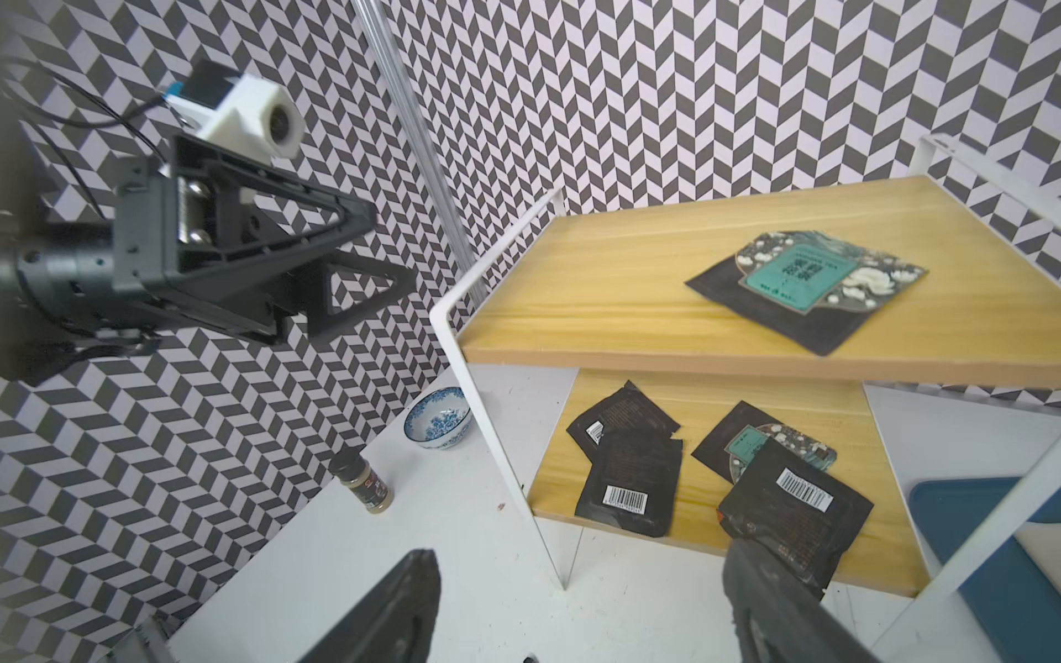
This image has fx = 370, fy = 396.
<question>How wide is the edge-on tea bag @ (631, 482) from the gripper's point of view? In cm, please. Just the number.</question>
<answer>7.2</answer>
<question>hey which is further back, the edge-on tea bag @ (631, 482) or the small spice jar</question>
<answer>small spice jar</answer>
